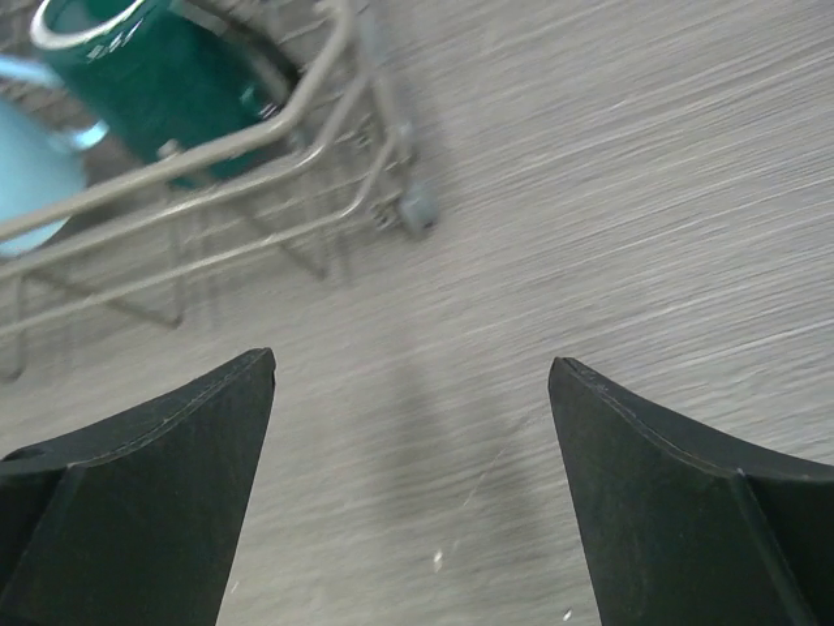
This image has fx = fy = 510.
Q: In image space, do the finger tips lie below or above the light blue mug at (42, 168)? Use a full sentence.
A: In the photo, the finger tips are below the light blue mug at (42, 168).
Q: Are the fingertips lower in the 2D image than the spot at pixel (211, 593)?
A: No.
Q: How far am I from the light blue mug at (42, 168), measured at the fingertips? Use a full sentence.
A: The light blue mug at (42, 168) lies roughly 269 millimetres from the fingertips.
